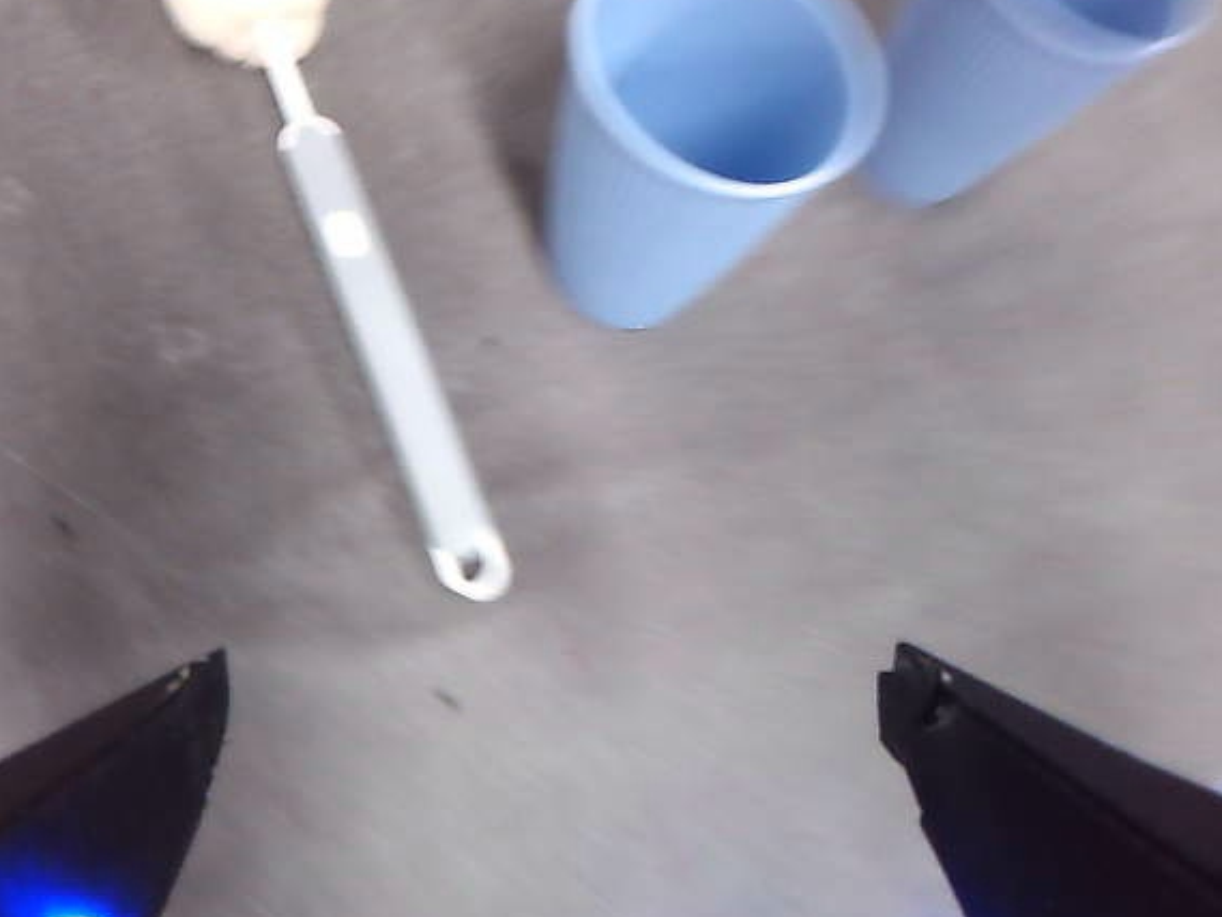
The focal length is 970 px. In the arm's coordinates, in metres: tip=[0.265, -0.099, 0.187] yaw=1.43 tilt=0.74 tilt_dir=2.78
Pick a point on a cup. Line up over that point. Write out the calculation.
Cup: pixel (722, 86)
Going straight down, the gripper lands at: (447, 776)
Gap right in the image ≈ 0.074 m
Gap up in the image ≈ 0.205 m
Image right, in the arm's axes = (cos(yaw), sin(yaw)) = (cos(1.43), sin(1.43)) = (0.140, 0.990)
Image up, in the arm's axes = (-sin(yaw), cos(yaw)) = (-0.990, 0.140)
Move = gap right * image right + gap up * image up = 0.074 * (0.140, 0.990) + 0.205 * (-0.990, 0.140) = (-0.193, 0.102) m
New position = tip + move = (0.265, -0.099) + (-0.193, 0.102) = (0.072, 0.003) m
Distance to move = sqrt((-0.193)^2 + 0.102^2) = 0.218 m
Already lined up (within 0.02 m)? 0.218 >= 0.02, so no
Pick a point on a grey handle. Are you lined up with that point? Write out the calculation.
Grey handle: pixel (469, 557)
Going straight down, the gripper lands at: (447, 776)
Gap right in the image ≈ 0.005 m
Gap up in the image ≈ 0.066 m
Image right, in the arm's axes = (cos(yaw), sin(yaw)) = (cos(1.43), sin(1.43)) = (0.140, 0.990)
Image up, in the arm's axes = (-sin(yaw), cos(yaw)) = (-0.990, 0.140)
Move = gap right * image right + gap up * image up = 0.005 * (0.140, 0.990) + 0.066 * (-0.990, 0.140) = (-0.065, 0.014) m
New position = tip + move = (0.265, -0.099) + (-0.065, 0.014) = (0.200, -0.085) m
Distance to move = sqrt((-0.065)^2 + 0.014^2) = 0.066 m
Lined up (within 0.02 m)? 0.066 >= 0.02, so no
